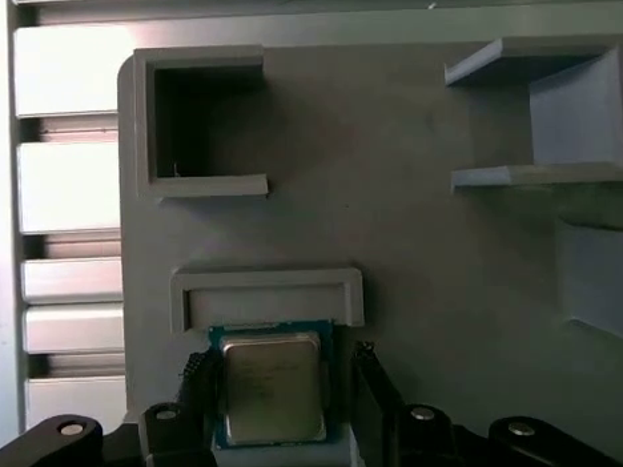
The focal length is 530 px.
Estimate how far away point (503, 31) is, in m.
0.180
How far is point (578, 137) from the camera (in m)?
0.147
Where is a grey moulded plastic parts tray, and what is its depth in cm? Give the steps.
Location: (570, 79)
Edges: (536, 38), (543, 183)
Apparent span = √((543 - 536)² + (183 - 38)²) = 145 px
True span ≈ 3.7 cm
Depth = focal length × true span / apparent span = 530 × 3.7 / 145 = 13.5 cm
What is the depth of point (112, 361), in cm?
17.7
